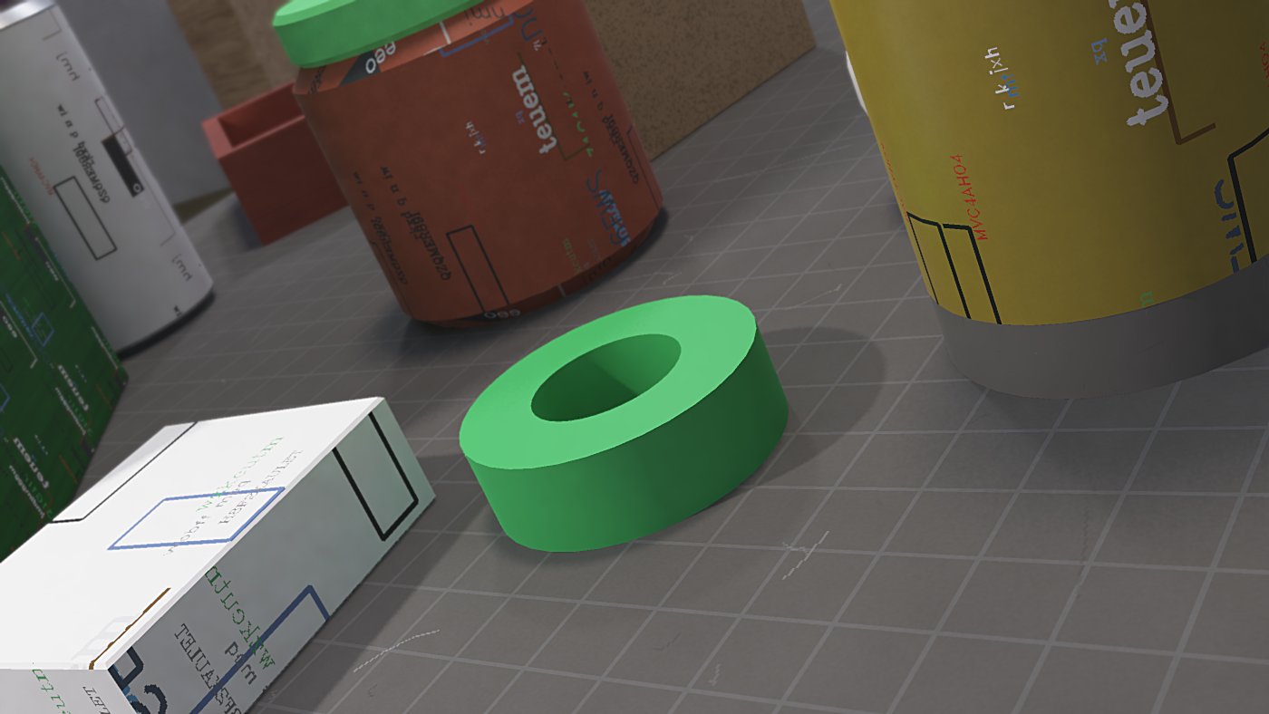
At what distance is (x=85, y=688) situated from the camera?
0.783ft

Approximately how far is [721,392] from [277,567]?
90 millimetres

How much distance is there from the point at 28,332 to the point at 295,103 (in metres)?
0.29

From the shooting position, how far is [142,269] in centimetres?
50.0

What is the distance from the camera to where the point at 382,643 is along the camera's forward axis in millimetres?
258

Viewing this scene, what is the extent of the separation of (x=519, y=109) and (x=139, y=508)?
13.9 centimetres

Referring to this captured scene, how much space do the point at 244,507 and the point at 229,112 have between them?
447mm

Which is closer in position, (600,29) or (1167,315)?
(1167,315)

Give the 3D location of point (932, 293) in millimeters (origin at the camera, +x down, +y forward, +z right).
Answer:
(-12, 259, 55)

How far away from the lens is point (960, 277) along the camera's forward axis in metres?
0.24

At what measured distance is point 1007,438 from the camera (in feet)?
0.78

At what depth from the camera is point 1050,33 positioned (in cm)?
21.1

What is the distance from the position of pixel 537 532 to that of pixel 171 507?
0.254 feet

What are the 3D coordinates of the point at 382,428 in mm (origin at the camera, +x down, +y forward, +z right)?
(15, 292, -52)

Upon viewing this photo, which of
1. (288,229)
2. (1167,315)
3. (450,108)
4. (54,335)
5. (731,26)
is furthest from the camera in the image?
(288,229)

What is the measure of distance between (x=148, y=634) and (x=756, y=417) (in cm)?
11.4

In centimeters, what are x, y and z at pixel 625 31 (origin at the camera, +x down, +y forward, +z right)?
(-10.6, 45.8, -0.3)

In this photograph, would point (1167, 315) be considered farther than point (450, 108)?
No

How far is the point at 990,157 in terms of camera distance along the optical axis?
0.23 metres

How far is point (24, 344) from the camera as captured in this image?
40.6cm

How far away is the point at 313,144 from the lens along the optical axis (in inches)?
22.58

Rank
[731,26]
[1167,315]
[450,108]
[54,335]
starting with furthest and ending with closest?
1. [731,26]
2. [54,335]
3. [450,108]
4. [1167,315]
